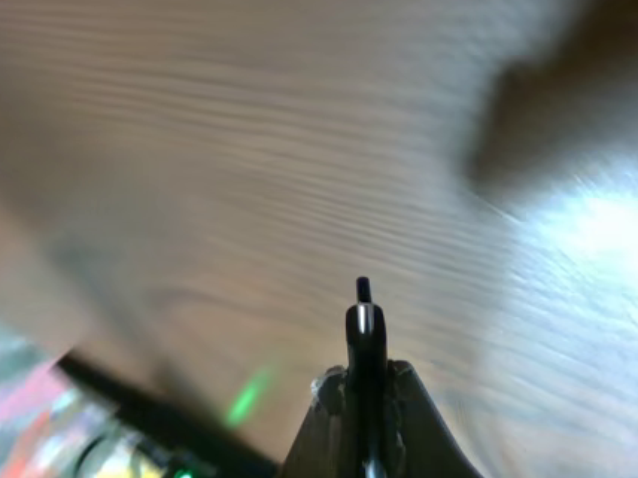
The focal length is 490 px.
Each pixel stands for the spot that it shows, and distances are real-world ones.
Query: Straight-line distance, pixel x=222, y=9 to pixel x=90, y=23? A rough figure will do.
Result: 5 cm
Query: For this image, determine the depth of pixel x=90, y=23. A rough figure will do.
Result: 14 cm
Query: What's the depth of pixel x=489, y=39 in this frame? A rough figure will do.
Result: 8 cm
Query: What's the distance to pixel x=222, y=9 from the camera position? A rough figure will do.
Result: 11 cm
